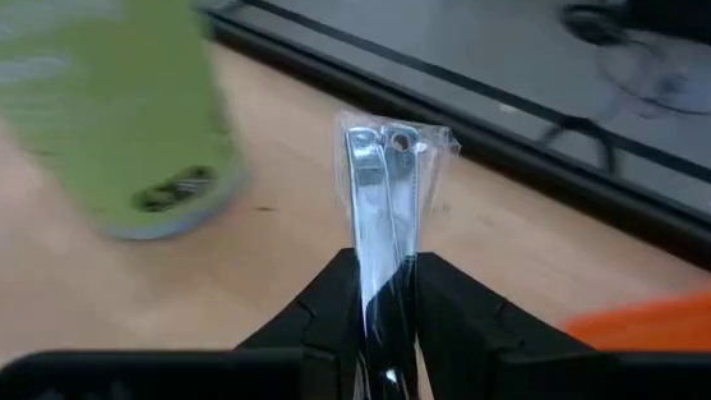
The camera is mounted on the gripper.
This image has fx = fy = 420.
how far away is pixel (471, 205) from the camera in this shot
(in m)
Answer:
0.250 m
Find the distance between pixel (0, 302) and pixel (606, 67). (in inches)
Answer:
78.6 in
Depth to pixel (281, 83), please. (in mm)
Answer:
323 mm
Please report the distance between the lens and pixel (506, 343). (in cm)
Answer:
6.1 cm
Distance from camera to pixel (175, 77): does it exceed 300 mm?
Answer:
No
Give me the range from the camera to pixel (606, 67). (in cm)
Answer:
168.7 cm
